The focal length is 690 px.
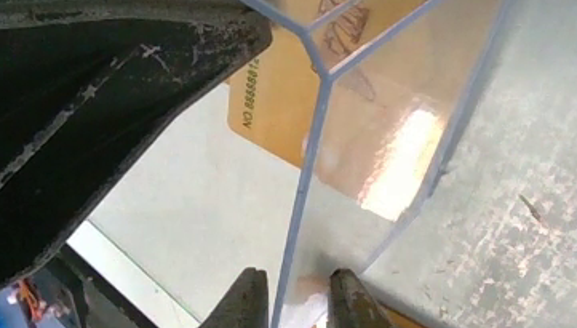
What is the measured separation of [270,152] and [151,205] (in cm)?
10.5

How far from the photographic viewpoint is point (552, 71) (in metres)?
0.134

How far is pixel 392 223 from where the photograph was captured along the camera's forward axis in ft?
0.621

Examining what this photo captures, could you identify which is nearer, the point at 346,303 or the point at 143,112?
the point at 346,303

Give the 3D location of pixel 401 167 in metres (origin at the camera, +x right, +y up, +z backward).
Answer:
(0.029, -0.001, -0.174)

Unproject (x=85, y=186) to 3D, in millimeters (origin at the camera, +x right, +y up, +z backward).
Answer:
(-42, -5, -144)

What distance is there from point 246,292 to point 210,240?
16.1 cm

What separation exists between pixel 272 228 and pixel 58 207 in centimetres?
10.9

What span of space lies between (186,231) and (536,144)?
178mm

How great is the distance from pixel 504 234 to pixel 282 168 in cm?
7.6

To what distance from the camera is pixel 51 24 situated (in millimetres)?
115

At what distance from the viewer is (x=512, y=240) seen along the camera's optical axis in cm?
16.6

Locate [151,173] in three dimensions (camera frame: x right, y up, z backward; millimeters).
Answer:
(-56, -4, -284)

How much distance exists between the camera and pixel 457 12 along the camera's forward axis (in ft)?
0.451

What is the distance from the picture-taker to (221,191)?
0.829 feet

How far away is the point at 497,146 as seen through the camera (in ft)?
0.503

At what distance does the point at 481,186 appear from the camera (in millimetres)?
164

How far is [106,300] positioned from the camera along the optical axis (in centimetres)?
42.8

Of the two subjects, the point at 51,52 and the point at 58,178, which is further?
the point at 58,178

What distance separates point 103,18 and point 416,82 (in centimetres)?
7.0
